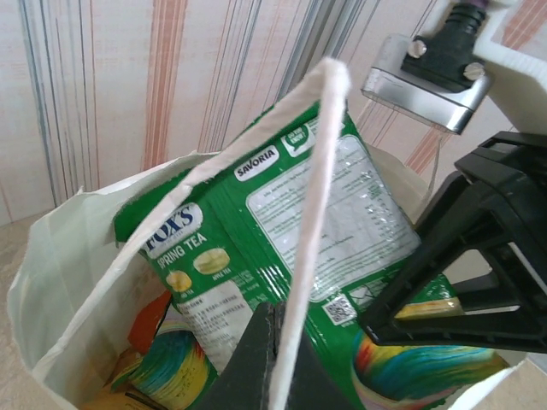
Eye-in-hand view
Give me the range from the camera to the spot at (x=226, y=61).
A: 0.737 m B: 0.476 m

B: 0.476 m

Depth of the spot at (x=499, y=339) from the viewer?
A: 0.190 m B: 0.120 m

B: 0.120 m

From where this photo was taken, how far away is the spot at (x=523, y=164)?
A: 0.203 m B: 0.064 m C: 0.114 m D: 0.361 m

C: 0.114 m

